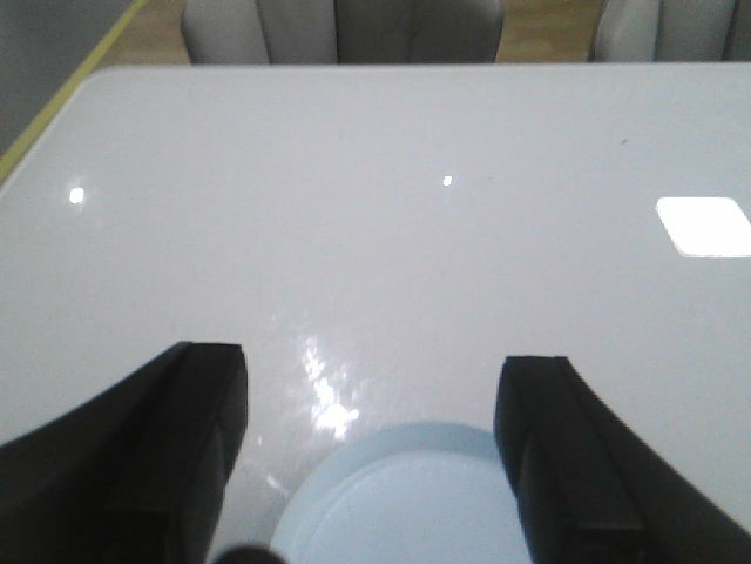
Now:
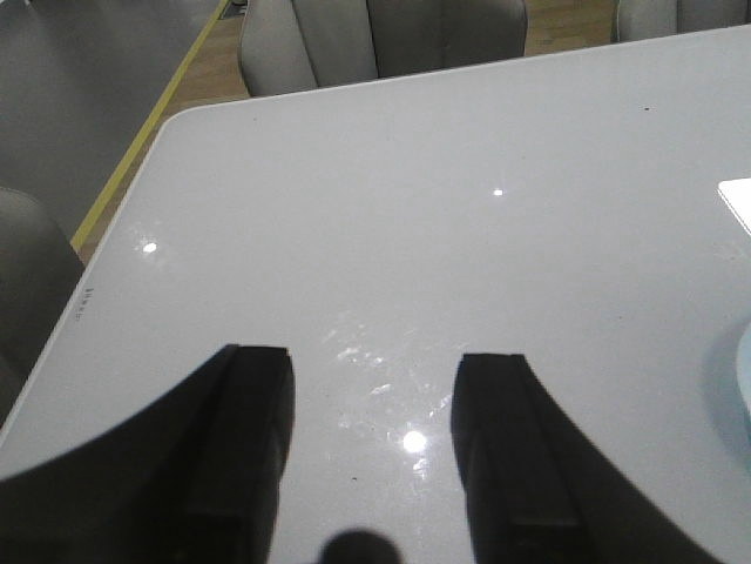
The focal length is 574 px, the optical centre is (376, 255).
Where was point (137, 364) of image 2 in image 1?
out of view
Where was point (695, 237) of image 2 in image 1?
[667, 302]
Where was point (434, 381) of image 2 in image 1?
[364, 452]
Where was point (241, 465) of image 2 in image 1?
on the gripper
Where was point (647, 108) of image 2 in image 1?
[623, 143]
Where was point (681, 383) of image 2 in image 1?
hidden
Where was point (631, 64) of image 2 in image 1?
[610, 90]
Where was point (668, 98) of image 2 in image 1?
[646, 134]
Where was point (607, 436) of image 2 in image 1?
hidden
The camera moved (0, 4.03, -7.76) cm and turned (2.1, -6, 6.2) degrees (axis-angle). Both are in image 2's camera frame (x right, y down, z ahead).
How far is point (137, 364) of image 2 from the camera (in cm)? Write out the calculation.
Match in image 1: out of view, so can't triangulate
Depth by eye: about 50.0 cm
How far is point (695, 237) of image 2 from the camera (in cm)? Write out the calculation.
Match in image 1: (667, 302)
Lens distortion: small
Without the rotation = (667, 302) rotated by (-2.1, 6, -6.2) degrees = (753, 290)
Disparity in x = 753 - 695 = 58 px
Pixels from centre = 753 - 376 = 377 px
Depth = (focal length * move right - pixels from centre * move ahead) / disparity = (574 * 0 - 377 * (-7.76)) / 58 = (0 - (-2925.52)) / 58 = 2925.52 / 58 = 50.4 cm
